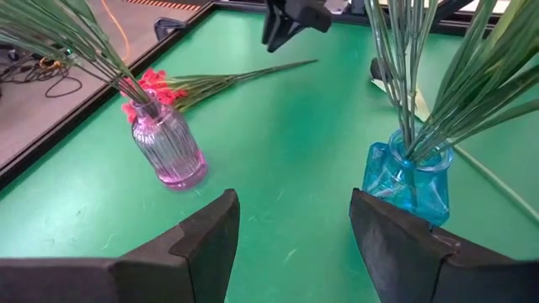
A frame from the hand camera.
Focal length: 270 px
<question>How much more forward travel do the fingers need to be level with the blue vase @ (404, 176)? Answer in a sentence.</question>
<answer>The fingertips would come level with the blue vase @ (404, 176) after a forward move of 9.4 cm.</answer>
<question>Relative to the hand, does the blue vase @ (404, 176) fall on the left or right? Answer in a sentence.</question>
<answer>Relative to my fingers, the blue vase @ (404, 176) is on my right.</answer>
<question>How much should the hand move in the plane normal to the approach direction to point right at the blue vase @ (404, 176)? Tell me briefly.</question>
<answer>Move 9.1 cm to the right and 3.2 cm down.</answer>
